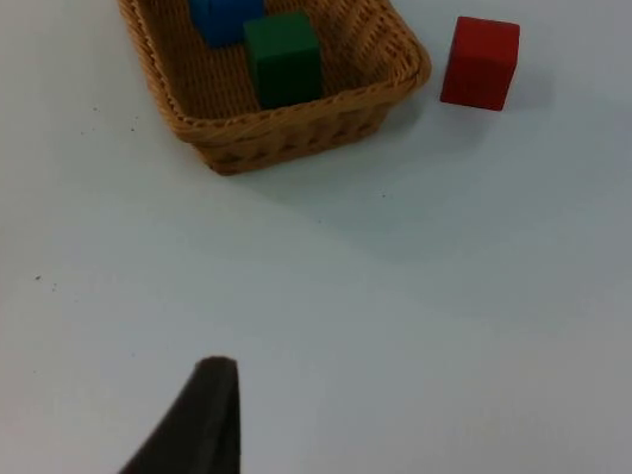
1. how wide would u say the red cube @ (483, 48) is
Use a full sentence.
The physical width of the red cube @ (483, 48) comes out to 48 millimeters.
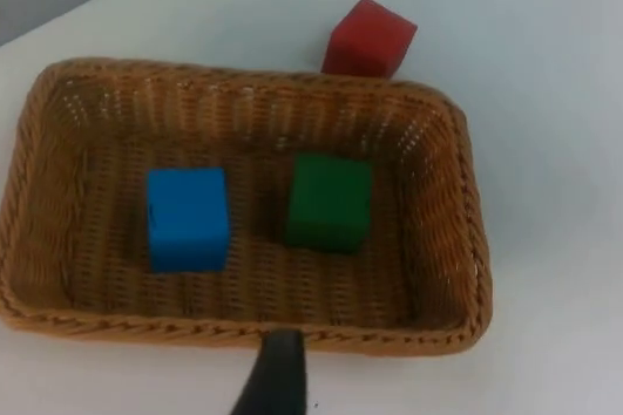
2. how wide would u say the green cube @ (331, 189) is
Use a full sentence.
The physical width of the green cube @ (331, 189) comes out to 50 millimeters.
